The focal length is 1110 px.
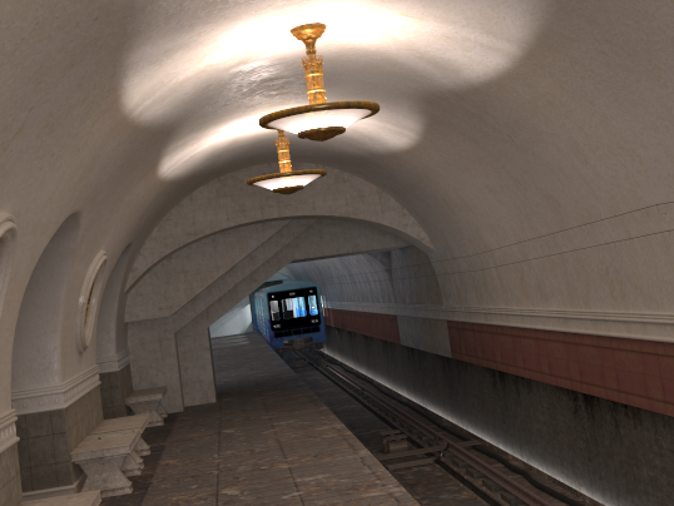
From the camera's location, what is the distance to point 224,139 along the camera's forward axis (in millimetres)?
14369

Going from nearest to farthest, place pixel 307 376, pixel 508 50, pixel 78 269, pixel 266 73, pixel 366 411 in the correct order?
1. pixel 508 50
2. pixel 266 73
3. pixel 78 269
4. pixel 366 411
5. pixel 307 376

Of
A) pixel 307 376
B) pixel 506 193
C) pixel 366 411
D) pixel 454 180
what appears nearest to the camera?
pixel 506 193

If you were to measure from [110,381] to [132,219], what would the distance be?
12.8ft

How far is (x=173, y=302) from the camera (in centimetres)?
1930

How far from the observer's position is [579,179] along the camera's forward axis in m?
10.5

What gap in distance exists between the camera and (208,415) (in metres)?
18.7

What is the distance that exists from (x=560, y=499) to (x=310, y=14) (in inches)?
282

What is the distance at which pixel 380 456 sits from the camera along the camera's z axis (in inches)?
704

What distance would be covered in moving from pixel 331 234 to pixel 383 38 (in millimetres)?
11682

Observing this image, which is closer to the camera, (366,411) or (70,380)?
(70,380)

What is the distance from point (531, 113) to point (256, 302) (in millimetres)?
44947

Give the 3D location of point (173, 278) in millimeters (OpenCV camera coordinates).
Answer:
(-2804, 431, 19309)

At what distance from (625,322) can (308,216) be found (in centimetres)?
884

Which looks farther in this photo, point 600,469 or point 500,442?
point 500,442

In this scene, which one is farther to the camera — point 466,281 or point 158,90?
point 466,281

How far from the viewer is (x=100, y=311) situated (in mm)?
17674

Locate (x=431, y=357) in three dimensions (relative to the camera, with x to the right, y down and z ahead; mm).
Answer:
(1893, 2078, 22308)

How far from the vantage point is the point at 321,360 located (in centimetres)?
4053

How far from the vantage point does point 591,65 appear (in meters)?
8.26

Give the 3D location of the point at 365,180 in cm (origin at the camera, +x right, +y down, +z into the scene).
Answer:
(48, -122, 1880)

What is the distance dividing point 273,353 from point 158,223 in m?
16.2

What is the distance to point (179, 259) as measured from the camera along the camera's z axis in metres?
19.3
